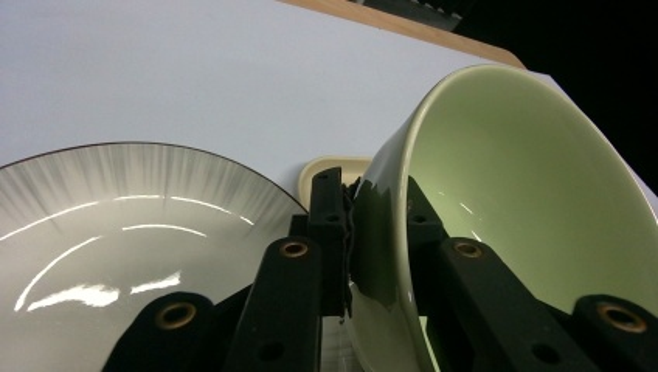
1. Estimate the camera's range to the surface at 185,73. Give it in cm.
The camera is 24.5 centimeters from the surface at 185,73.
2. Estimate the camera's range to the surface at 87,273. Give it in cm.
The camera is 14.8 centimeters from the surface at 87,273.
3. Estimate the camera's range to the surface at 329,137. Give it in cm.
The camera is 27.1 centimeters from the surface at 329,137.
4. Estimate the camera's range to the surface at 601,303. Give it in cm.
The camera is 6.0 centimeters from the surface at 601,303.
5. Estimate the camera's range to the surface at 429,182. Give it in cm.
The camera is 17.5 centimeters from the surface at 429,182.
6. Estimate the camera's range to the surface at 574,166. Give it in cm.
The camera is 16.0 centimeters from the surface at 574,166.
